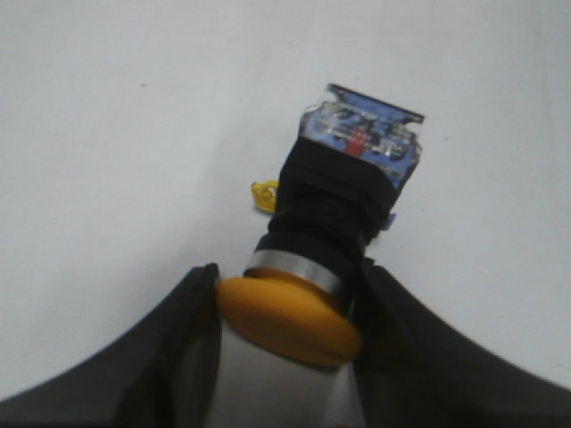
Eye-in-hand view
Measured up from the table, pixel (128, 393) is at 6 cm.
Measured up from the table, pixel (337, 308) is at 3 cm.
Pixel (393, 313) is 4 cm above the table.
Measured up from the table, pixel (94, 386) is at 6 cm.
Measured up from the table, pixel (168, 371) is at 5 cm.
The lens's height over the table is 13 cm.
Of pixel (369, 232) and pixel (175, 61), pixel (175, 61) is lower.
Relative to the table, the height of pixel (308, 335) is 3 cm.
